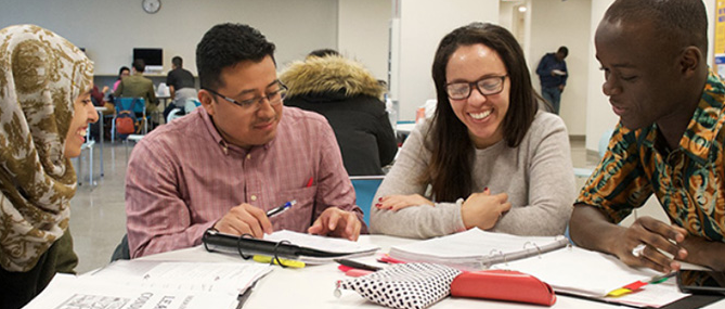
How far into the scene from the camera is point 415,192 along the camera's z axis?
2.12 m

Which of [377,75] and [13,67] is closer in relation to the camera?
[13,67]

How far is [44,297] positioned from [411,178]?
4.03 ft

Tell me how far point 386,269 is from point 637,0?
0.72 m

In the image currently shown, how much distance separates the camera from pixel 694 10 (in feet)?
4.38

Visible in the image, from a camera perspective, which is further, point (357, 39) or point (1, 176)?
point (357, 39)

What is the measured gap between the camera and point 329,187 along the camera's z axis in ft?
7.08

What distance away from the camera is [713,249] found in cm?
140

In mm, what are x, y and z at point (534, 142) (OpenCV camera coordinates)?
(505, -35, 2010)

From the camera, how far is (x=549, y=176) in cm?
190

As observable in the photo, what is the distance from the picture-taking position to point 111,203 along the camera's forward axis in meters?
6.25

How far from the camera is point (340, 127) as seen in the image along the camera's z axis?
3.57m

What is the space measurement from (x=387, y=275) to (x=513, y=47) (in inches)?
41.7

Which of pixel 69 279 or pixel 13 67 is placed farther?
pixel 13 67

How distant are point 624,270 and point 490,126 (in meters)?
0.72

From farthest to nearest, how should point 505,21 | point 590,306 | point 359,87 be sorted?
1. point 505,21
2. point 359,87
3. point 590,306

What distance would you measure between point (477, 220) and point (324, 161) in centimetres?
58

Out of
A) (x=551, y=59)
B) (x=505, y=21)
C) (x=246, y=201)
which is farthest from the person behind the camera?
(x=505, y=21)

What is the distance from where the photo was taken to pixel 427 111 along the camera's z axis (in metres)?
4.74

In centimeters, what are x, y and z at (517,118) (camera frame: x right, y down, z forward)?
(46, -11, 203)

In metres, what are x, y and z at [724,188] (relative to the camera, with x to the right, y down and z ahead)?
(0.74, 0.07, 1.40)

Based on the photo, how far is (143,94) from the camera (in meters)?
12.6

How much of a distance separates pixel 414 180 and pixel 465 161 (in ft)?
0.55
